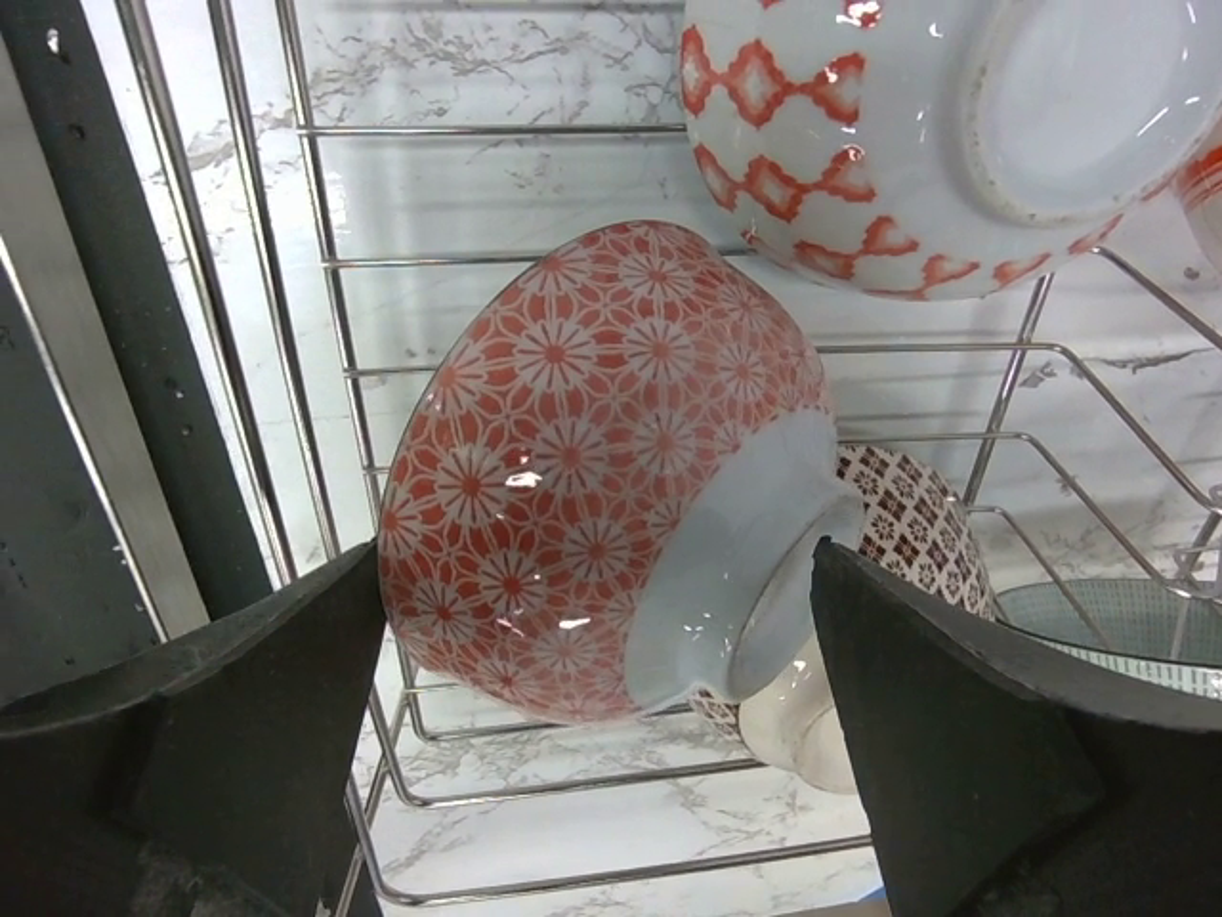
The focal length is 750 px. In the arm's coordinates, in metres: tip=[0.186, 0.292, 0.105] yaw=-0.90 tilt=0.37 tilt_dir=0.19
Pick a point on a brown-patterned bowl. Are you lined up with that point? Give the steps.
Brown-patterned bowl: pixel (921, 526)
Spot straight below the gripper: (597, 564)
Offset right in the picture ≈ 0.098 m
Offset up in the picture ≈ -0.029 m (measured parallel to the ground, though from here the point appears above the landing spot)
Picture right, in the arm's axes = (cos(yaw), sin(yaw)) = (cos(-0.90), sin(-0.90)) = (0.622, -0.783)
Picture up, in the arm's axes = (-sin(yaw), cos(yaw)) = (0.783, 0.622)
Move = offset right · picture right + offset up · picture up = 0.098 · (0.622, -0.783) + (-0.029) · (0.783, 0.622) = (0.038, -0.095) m
New position = tip + move = (0.186, 0.292) + (0.038, -0.095) = (0.224, 0.197) m
Length of the move = √(0.038² + (-0.095)²) = 0.102 m
Lined up (within 0.02 m)? 0.102 ≥ 0.02, so no
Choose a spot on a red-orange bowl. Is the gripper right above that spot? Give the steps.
Red-orange bowl: pixel (573, 478)
Spot straight below the gripper: (597, 564)
Offset right in the picture ≈ -0.005 m
Offset up in the picture ≈ 0.028 m
Picture right, in the arm's axes = (cos(yaw), sin(yaw)) = (cos(-0.90), sin(-0.90)) = (0.622, -0.783)
Picture up, in the arm's axes = (-sin(yaw), cos(yaw)) = (0.783, 0.622)
Move = offset right · picture right + offset up · picture up = -0.005 · (0.622, -0.783) + 0.028 · (0.783, 0.622) = (0.019, 0.021) m
New position = tip + move = (0.186, 0.292) + (0.019, 0.021) = (0.205, 0.313) m
Length of the move = √(0.019² + 0.021²) = 0.028 m
Lined up (within 0.02 m)? 0.028 ≥ 0.02, so no
